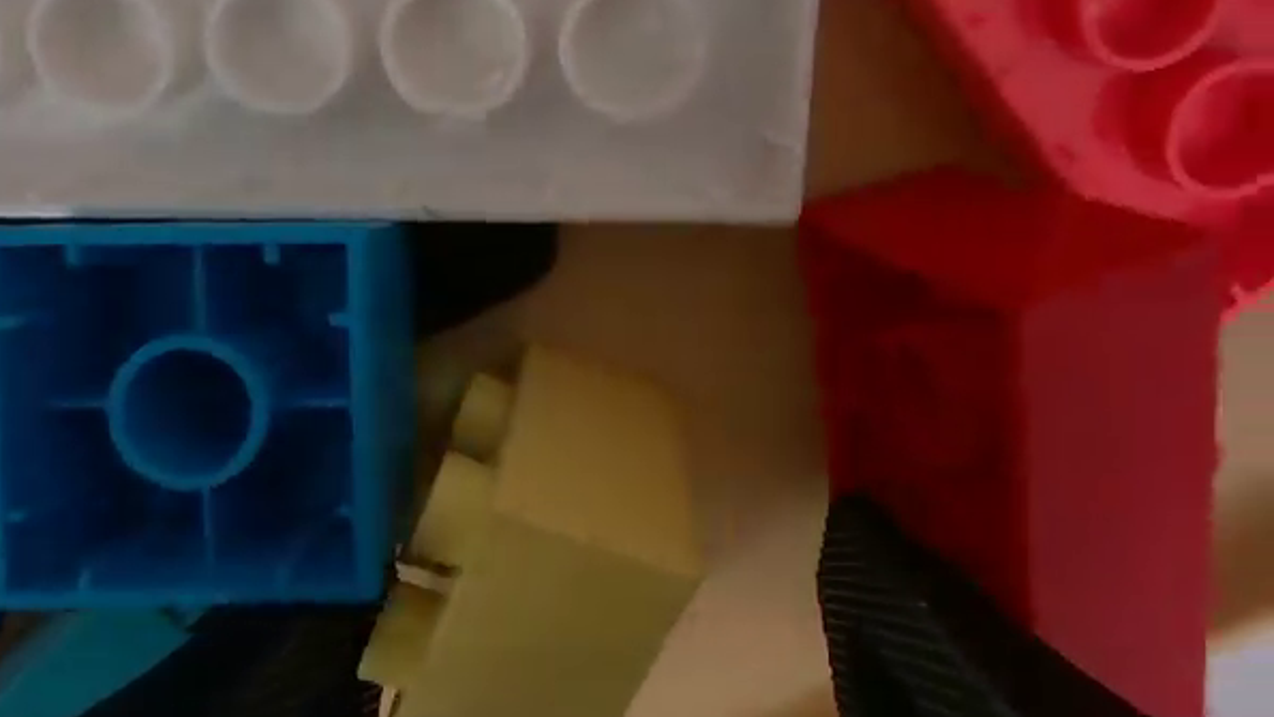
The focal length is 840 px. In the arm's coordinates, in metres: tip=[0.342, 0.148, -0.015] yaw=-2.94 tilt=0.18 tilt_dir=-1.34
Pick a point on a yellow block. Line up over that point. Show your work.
Yellow block: pixel (566, 559)
Spot straight below the gripper: (611, 546)
Error right in the image ~ -0.004 m
Error up in the image ~ 0.015 m
Image right, in the arm's axes = (cos(yaw), sin(yaw)) = (cos(-2.94), sin(-2.94)) = (-0.980, -0.200)
Image up, in the arm's axes = (-sin(yaw), cos(yaw)) = (0.200, -0.980)
Move = error right * image right + error up * image up = -0.004 * (-0.980, -0.200) + 0.015 * (0.200, -0.980) = (0.007, -0.014) m
Goal = tip + move = (0.342, 0.148) + (0.007, -0.014) = (0.349, 0.134) m
Length of the move = sqrt(0.007**2 + (-0.014)**2) = 0.016 m
Lined up already (within 0.02 m)? 0.016 < 0.02, so yes
